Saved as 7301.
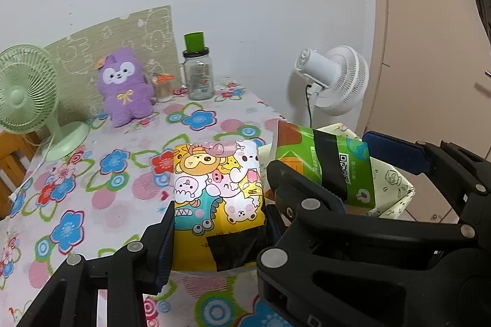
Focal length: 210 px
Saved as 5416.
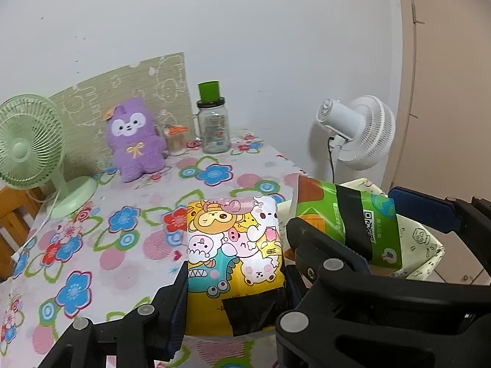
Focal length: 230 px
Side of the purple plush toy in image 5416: left.
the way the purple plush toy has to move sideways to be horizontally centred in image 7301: right.
